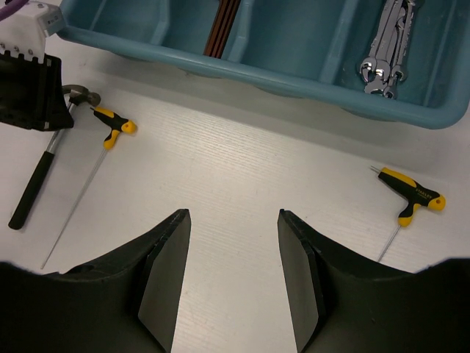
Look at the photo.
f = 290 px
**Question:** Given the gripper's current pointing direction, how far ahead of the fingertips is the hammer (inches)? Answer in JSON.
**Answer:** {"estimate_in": 12.1}

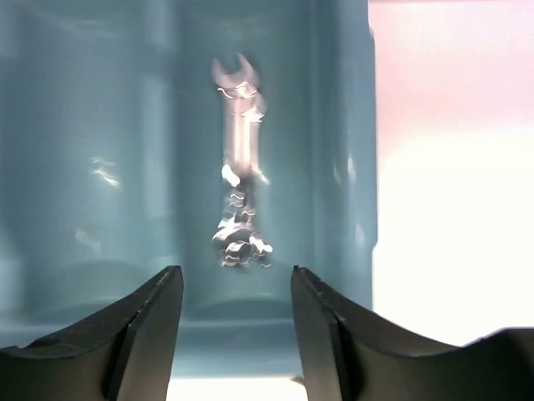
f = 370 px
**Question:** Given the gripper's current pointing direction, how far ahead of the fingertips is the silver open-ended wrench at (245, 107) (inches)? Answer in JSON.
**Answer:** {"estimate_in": 7.7}

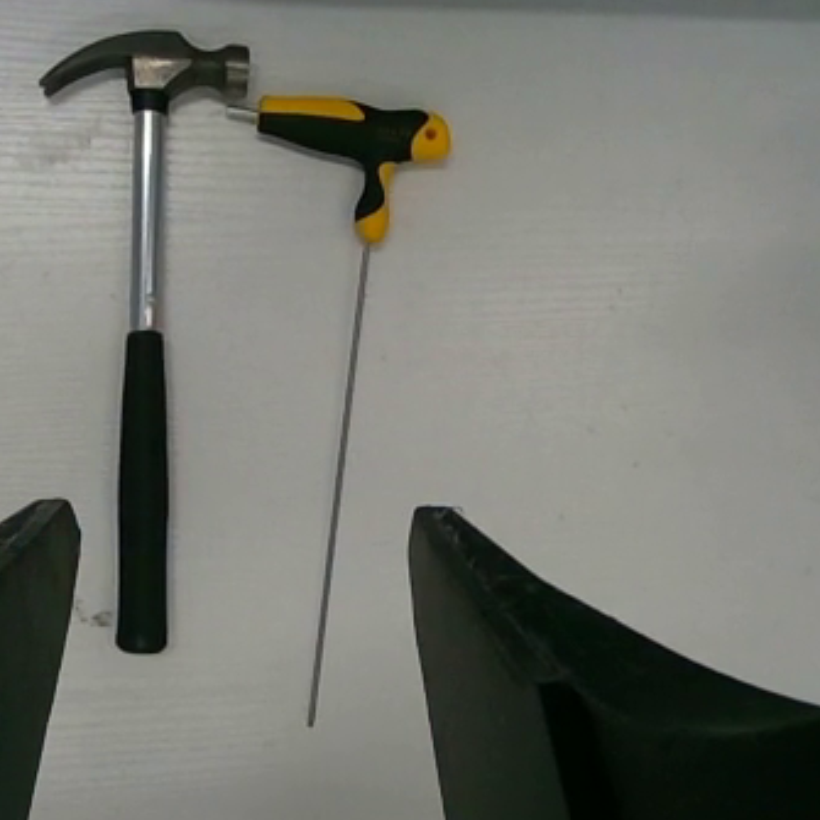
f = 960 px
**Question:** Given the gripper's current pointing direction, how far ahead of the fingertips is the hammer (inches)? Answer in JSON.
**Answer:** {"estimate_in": 10.0}

